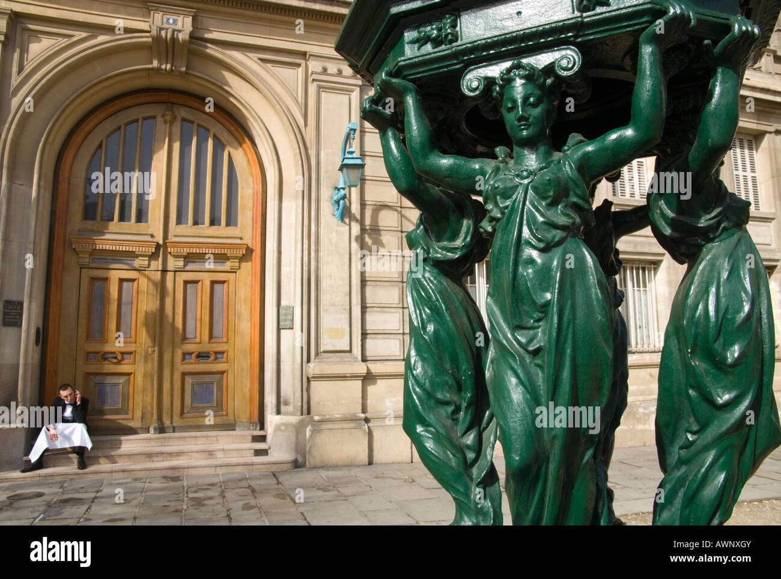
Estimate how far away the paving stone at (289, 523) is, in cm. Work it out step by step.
Opposite edges: (269, 523), (308, 523)
Actual span: about 35.1 cm
Span in pixels = 308 - 269 = 39 px
Focal length: about 580 px
Distance from the camera = focal length * actual span / span in pixels = 580 * 35.1 / 39 = 522.0 cm
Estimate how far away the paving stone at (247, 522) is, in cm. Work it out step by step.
Opposite edges: (231, 521), (268, 521)
Actual span: about 32.9 cm
Span in pixels = 268 - 231 = 37 px
Distance from the camera = focal length * actual span / span in pixels = 580 * 32.9 / 37 = 515.7 cm
